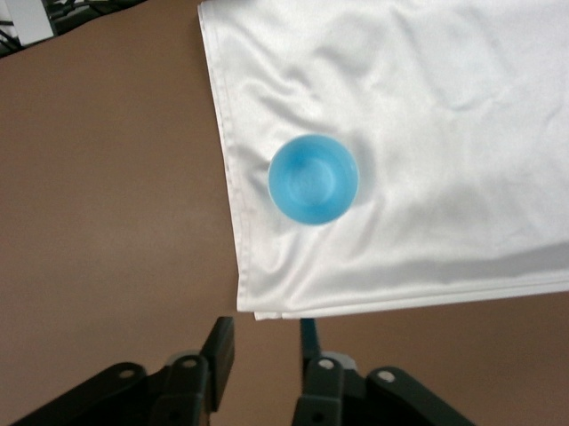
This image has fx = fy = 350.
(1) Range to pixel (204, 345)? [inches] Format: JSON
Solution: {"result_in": 5}
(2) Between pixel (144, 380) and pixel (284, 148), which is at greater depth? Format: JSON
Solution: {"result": "pixel (284, 148)"}
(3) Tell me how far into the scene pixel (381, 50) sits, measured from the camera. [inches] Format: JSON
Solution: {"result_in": 14}
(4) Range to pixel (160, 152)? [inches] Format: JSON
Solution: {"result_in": 15}
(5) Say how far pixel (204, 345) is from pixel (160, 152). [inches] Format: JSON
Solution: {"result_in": 11}
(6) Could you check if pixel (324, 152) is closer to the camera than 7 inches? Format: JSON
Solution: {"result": false}
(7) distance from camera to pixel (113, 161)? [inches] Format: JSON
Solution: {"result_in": 15}
